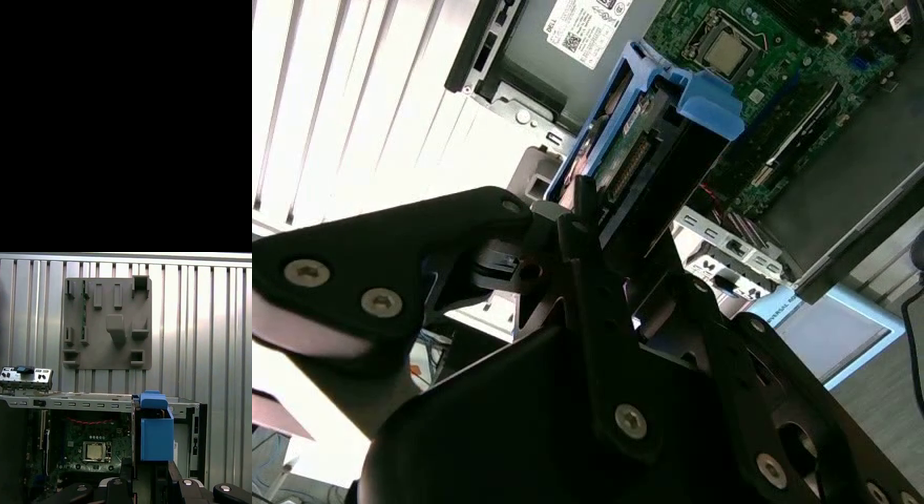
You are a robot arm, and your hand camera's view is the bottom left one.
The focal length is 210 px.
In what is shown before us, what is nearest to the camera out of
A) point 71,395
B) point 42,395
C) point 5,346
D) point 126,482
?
point 126,482

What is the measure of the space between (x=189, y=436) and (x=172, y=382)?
0.184 metres

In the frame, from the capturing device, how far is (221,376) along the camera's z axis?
0.485m

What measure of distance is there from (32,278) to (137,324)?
0.911 ft

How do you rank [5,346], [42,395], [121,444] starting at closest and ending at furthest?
[42,395]
[121,444]
[5,346]

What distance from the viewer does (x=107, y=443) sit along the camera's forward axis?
0.468m

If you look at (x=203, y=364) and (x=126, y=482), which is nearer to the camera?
(x=126, y=482)

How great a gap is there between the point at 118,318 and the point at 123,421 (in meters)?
0.232

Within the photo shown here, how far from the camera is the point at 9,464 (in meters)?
0.404

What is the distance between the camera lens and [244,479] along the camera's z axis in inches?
18.67

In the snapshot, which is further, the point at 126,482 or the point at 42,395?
the point at 42,395

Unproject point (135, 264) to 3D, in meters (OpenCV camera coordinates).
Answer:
(0.023, -0.274, 0.502)

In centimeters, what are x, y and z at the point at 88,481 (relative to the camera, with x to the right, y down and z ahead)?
(-8.4, 23.3, 46.7)

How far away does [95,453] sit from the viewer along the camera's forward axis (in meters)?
0.467

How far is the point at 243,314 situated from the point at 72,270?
1.406 ft

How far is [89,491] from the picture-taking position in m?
0.099

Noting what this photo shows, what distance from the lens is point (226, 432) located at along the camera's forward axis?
0.480 m

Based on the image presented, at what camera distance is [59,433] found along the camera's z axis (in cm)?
44.6

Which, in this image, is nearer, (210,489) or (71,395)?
(71,395)

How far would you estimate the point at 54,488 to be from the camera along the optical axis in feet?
1.526

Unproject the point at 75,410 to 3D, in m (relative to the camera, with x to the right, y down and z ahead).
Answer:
(-0.081, 0.052, 0.338)

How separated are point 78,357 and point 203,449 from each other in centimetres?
32.4

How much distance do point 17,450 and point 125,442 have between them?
229 mm
